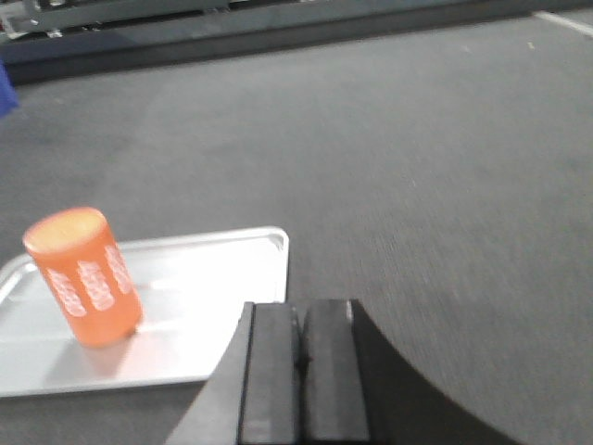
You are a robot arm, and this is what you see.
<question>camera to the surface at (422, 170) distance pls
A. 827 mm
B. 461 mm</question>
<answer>B.</answer>
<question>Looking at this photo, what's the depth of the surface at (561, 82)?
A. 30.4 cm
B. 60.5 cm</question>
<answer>B.</answer>
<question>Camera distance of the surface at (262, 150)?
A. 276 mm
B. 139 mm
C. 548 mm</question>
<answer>C.</answer>
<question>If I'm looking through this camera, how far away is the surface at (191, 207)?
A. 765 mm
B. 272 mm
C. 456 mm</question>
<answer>C.</answer>
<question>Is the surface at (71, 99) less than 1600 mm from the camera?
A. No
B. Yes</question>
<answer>B.</answer>
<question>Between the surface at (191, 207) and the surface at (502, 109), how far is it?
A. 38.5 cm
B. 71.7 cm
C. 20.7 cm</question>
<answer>A.</answer>
